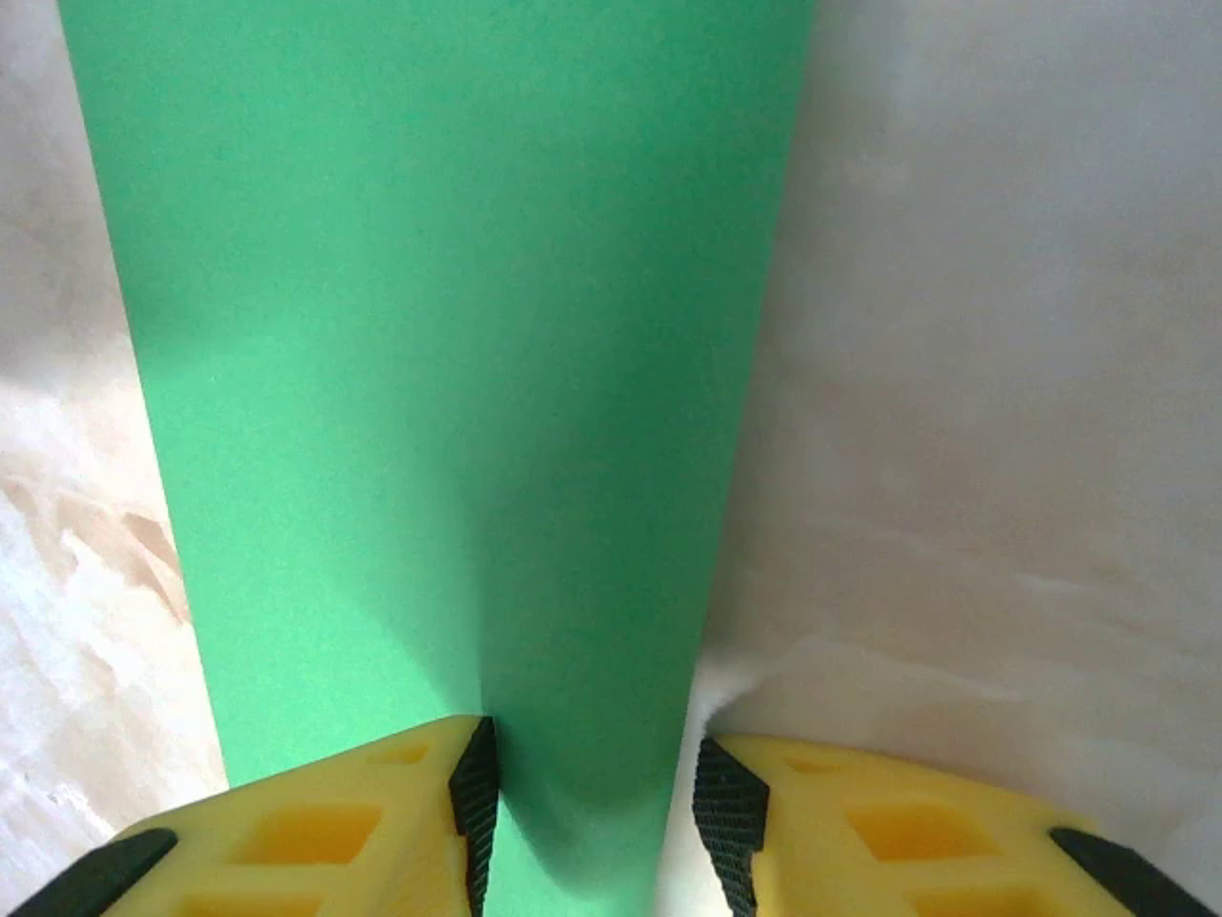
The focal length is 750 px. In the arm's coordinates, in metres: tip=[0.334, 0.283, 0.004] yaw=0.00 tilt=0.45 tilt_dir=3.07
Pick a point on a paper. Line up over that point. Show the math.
Paper: pixel (440, 383)
Going straight down, the gripper lands at: (616, 750)
Offset right in the image ≈ -0.019 m
Offset up in the image ≈ 0.046 m
Image right, in the arm's axes = (cos(yaw), sin(yaw)) = (cos(0.00), sin(0.00)) = (1.000, 0.000)
Image up, in the arm's axes = (-sin(yaw), cos(yaw)) = (0.000, 1.000)
Move = offset right × image right + offset up × image up = -0.019 × (1.000, 0.000) + 0.046 × (0.000, 1.000) = (-0.019, 0.046) m
New position = tip + move = (0.334, 0.283) + (-0.019, 0.046) = (0.315, 0.329) m
Length of the move = √((-0.019)² + 0.046²) = 0.050 m
Lined up already (within 0.02 m)? 0.050 ≥ 0.02, so no
